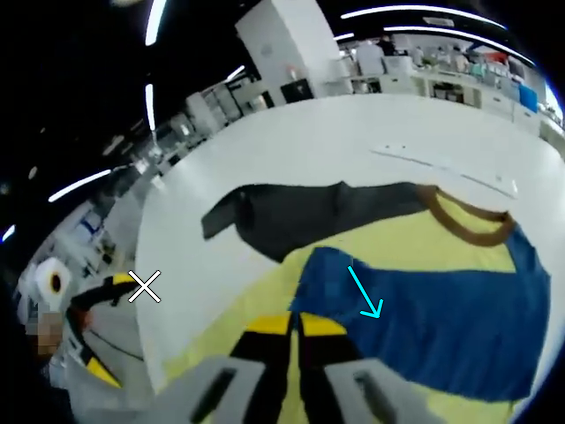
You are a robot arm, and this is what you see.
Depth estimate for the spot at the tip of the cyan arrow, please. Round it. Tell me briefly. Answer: It's about 5 inches away.
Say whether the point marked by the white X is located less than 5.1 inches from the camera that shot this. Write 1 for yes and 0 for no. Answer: 0
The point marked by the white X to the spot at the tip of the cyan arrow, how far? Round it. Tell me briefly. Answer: Approximately 18 inches.
